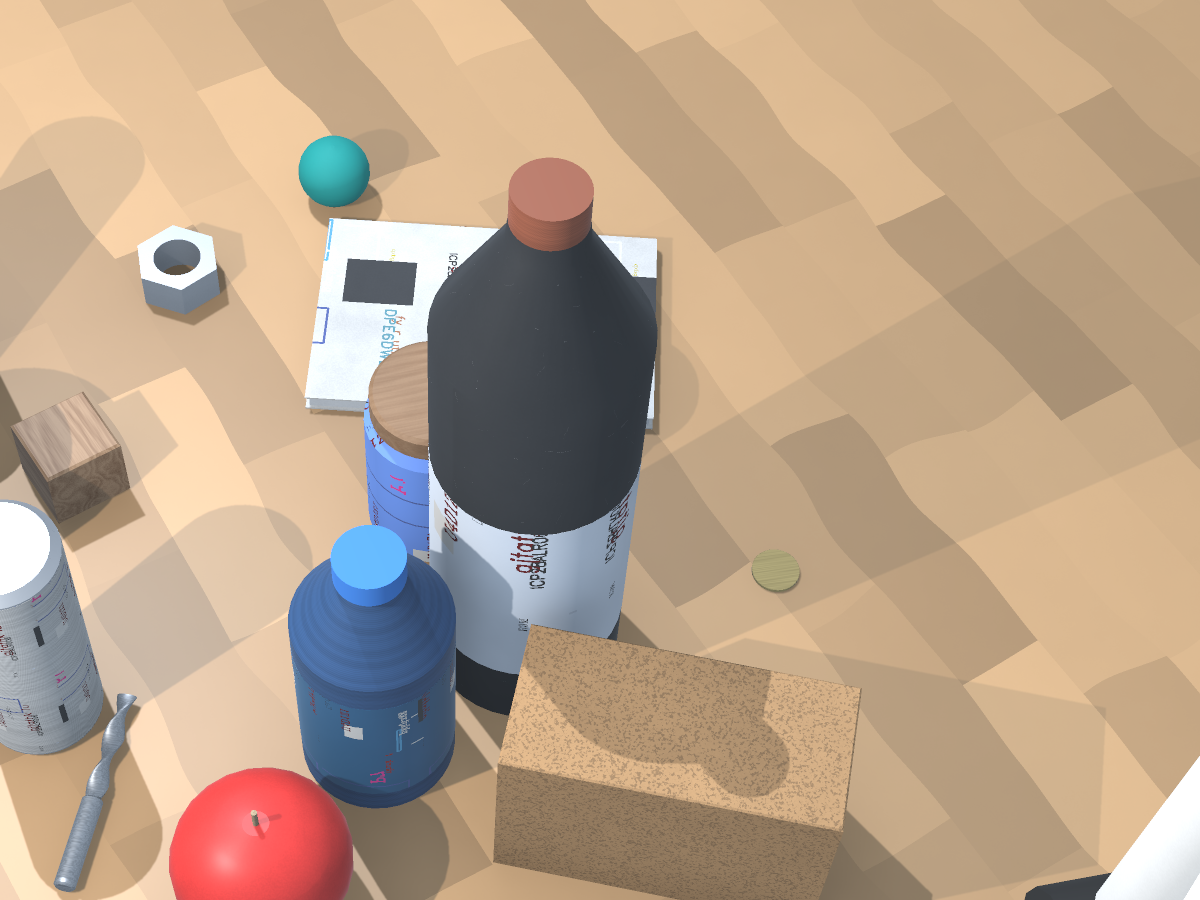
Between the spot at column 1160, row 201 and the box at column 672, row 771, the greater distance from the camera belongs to the spot at column 1160, row 201.
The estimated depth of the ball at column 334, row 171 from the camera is 109.7 cm.
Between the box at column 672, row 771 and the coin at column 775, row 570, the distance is 19.4 cm.
